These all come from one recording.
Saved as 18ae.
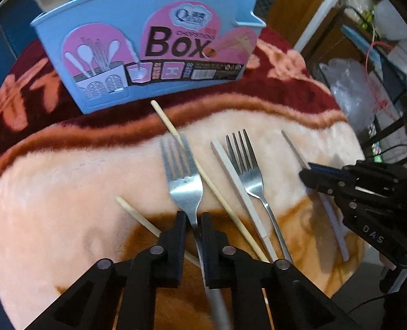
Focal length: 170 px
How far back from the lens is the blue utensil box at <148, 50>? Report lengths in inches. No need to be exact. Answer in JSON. {"value_in": 4}
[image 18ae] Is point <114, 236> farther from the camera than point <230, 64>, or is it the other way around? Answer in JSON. {"value": "point <230, 64>"}
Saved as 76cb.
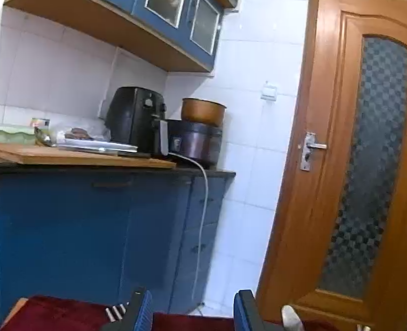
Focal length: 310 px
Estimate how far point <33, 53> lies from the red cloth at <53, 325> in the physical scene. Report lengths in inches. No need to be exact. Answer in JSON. {"value_in": 41}
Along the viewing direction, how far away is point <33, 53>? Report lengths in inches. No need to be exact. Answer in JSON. {"value_in": 40}
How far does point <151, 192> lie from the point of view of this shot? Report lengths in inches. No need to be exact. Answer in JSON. {"value_in": 40}
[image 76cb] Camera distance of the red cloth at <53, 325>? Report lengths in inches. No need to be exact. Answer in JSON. {"value_in": 13}
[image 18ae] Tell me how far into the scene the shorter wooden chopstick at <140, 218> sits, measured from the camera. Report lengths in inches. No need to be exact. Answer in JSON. {"value_in": 4}
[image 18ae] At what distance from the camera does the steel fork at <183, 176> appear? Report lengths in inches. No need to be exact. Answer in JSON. {"value_in": 5}
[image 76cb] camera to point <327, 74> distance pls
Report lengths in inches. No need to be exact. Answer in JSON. {"value_in": 53}
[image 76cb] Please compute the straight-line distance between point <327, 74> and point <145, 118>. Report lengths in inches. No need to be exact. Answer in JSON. {"value_in": 34}
